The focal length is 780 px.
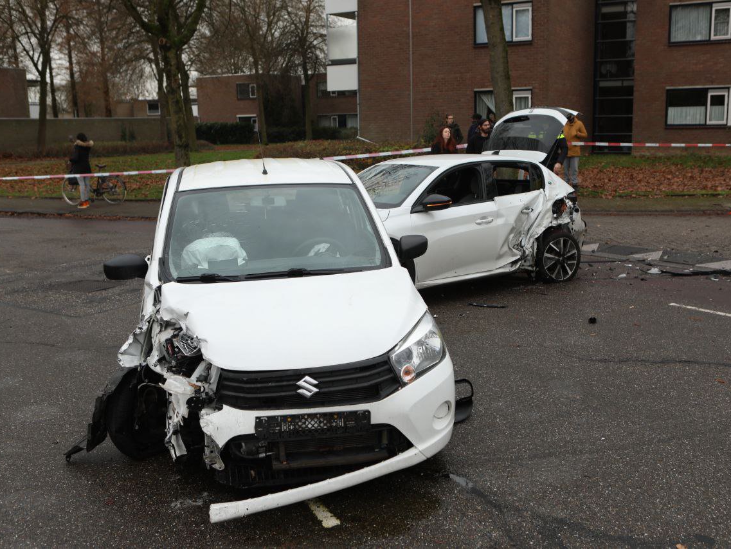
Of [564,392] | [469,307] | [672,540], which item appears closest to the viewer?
[672,540]

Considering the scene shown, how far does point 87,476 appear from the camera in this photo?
4483 mm

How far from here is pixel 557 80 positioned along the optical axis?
28.8 m

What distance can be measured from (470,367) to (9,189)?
22.0 metres

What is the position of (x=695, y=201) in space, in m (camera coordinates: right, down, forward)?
(7.26, -1.61, 16.98)

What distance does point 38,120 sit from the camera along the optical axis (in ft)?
138

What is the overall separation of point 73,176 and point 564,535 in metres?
18.2

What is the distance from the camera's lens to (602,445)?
4.76 metres

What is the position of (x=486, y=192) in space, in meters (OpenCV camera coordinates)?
(1.42, -0.97, 9.09)

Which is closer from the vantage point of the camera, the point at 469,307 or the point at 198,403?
the point at 198,403

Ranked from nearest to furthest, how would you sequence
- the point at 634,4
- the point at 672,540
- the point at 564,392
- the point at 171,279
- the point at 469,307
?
the point at 672,540, the point at 171,279, the point at 564,392, the point at 469,307, the point at 634,4

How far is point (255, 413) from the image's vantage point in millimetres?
3737

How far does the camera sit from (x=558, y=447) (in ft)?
15.5

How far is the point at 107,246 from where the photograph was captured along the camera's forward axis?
43.1 ft

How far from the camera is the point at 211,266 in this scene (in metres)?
4.86

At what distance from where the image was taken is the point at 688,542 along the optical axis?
364 cm

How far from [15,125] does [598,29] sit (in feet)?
100

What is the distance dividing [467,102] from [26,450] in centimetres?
2716

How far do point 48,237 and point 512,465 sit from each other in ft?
39.9

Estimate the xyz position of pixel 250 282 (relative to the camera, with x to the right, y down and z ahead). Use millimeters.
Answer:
(-685, 46, 4625)

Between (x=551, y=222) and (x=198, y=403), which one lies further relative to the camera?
(x=551, y=222)

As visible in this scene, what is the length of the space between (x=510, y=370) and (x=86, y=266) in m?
7.33

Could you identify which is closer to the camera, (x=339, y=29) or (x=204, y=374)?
(x=204, y=374)
